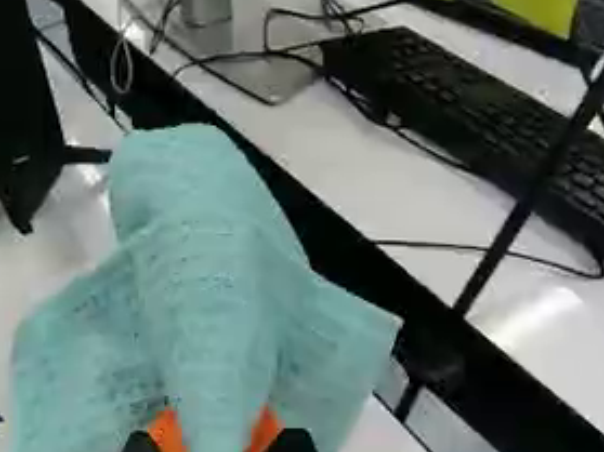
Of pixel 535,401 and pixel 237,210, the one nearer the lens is pixel 237,210.
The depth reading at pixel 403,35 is 607 millimetres.
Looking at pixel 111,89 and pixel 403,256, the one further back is pixel 111,89.
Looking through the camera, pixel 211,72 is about 560 millimetres away.
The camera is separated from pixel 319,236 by 437 millimetres.
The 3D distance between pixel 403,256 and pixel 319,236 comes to 70 millimetres.
